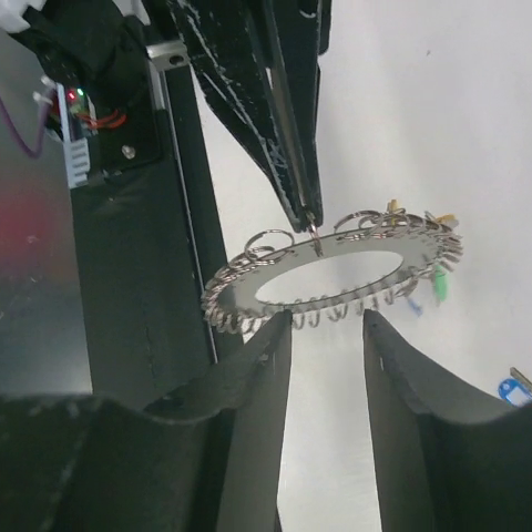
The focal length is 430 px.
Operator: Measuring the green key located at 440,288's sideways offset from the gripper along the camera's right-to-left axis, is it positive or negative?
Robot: negative
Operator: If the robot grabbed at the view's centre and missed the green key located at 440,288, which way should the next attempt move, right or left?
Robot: right
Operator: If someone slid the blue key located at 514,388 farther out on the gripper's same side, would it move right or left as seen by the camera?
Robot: right
